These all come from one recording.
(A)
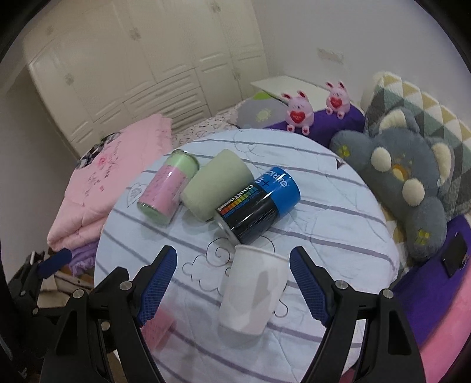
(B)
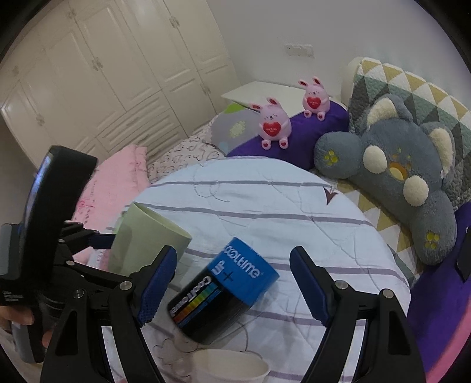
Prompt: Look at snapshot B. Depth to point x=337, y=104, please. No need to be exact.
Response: 61 cm

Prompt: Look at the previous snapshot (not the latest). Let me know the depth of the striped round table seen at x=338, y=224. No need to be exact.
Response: 23 cm

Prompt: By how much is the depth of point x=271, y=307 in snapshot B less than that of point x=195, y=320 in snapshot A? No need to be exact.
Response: 3 cm

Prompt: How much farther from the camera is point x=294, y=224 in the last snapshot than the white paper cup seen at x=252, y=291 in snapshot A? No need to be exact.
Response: 6 cm

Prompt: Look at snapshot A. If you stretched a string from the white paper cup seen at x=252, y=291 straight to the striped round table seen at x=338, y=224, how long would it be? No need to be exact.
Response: 16 cm

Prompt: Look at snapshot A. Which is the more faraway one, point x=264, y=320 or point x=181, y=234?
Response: point x=181, y=234

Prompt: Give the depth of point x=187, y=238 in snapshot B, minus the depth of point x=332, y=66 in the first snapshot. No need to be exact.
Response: -65 cm

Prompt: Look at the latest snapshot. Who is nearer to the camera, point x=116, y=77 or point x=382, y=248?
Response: point x=382, y=248

